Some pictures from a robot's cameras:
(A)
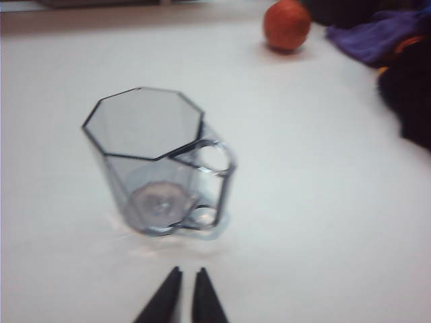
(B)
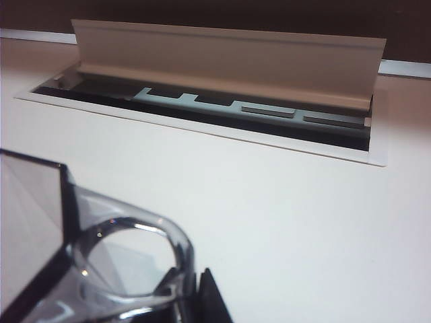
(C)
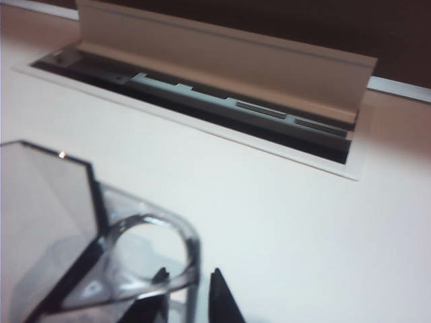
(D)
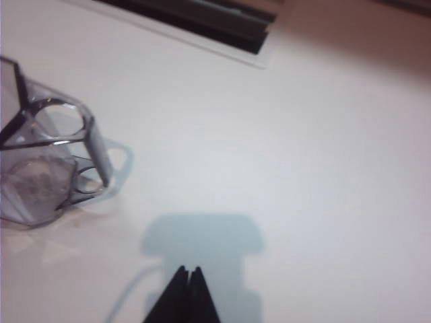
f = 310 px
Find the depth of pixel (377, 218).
Around 242 millimeters.
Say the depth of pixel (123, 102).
Around 278 millimeters.
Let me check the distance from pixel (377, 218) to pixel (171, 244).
Around 162 millimeters.
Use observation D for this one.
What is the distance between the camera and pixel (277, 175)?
Around 254 millimeters.
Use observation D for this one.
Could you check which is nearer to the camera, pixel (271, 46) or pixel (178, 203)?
Pixel (178, 203).
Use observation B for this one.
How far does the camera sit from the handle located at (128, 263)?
Around 193 millimeters.
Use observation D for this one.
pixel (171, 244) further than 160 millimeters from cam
Yep.
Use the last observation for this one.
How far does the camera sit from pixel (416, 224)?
Around 242 millimeters.
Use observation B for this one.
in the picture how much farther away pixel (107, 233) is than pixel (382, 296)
Around 58 millimeters.
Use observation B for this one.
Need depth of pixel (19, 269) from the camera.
Around 196 millimeters.
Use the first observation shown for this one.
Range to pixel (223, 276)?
Around 242 millimeters.
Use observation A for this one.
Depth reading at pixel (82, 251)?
Around 249 millimeters.
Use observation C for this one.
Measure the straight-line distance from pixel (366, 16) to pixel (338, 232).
Around 210 millimeters.
